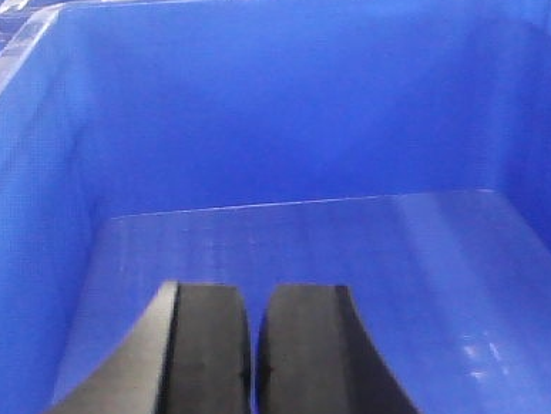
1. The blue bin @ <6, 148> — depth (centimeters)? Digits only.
31.1
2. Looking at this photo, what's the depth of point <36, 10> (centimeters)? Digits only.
46.7
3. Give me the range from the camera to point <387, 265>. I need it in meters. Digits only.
0.454
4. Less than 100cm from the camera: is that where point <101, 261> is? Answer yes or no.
yes
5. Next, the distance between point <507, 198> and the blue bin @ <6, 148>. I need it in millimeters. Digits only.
343
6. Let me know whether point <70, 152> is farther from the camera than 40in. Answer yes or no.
no
